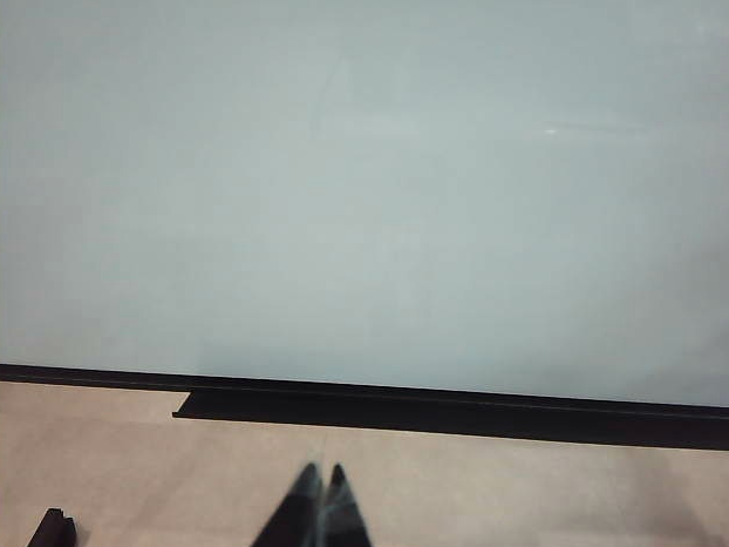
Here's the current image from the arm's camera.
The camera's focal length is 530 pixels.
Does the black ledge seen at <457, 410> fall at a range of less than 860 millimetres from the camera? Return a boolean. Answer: True
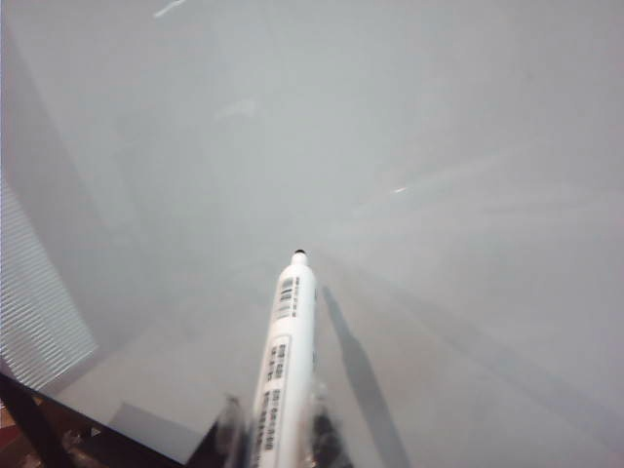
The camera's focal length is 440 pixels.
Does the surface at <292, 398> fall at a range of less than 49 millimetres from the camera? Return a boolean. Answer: False
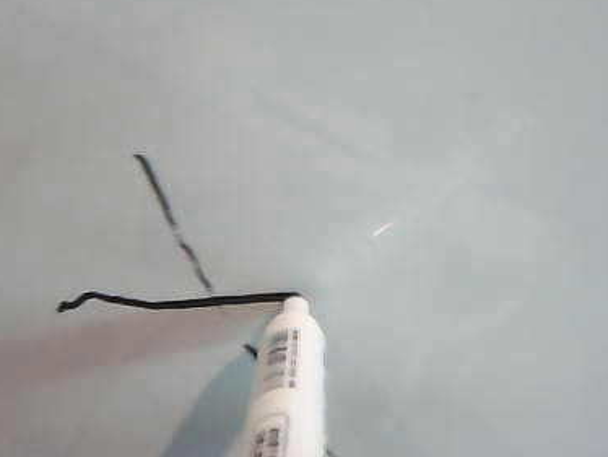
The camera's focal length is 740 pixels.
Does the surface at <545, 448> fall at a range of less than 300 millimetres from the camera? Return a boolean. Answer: True
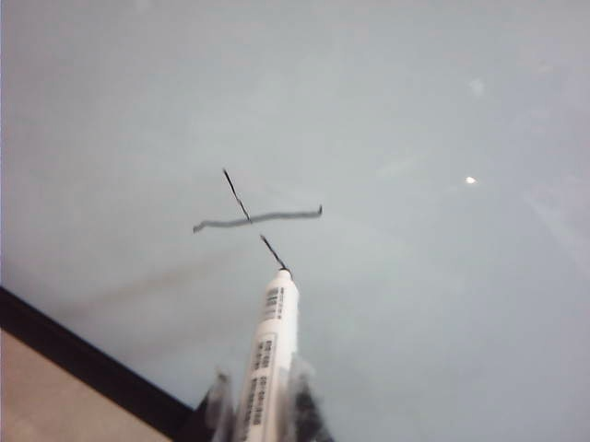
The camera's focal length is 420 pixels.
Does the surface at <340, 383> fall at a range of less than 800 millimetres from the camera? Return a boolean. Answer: True
